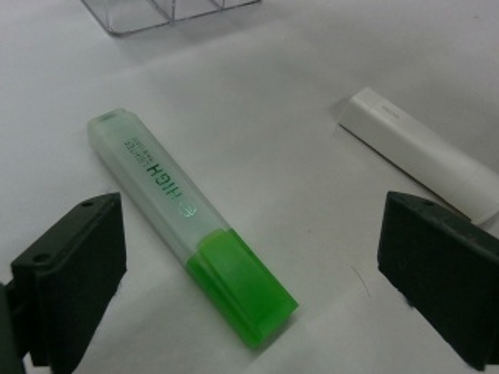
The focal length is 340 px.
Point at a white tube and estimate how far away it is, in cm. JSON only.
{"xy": [424, 156], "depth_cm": 17.0}
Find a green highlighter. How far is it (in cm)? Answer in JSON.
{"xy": [197, 226], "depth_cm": 13.4}
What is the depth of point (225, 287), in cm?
12.3
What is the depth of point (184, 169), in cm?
16.5
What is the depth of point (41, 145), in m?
0.159
